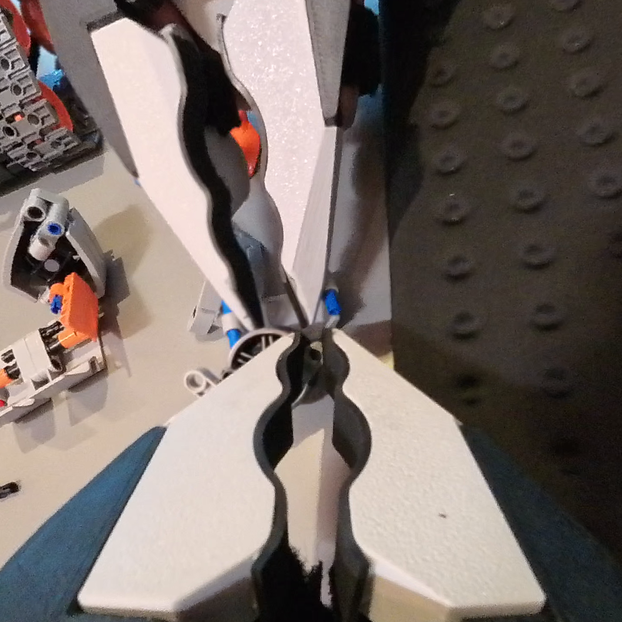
* **depth to the spot at [272, 510] (millimetres):** 72
* **depth to the spot at [88, 500] (millimetres):** 75
* **depth to the spot at [351, 69] (millimetres):** 156
* **depth to the spot at [44, 178] (millimetres):** 299
* **depth to the spot at [135, 246] (millimetres):** 248
* **depth to the spot at [124, 356] (millimetres):** 218
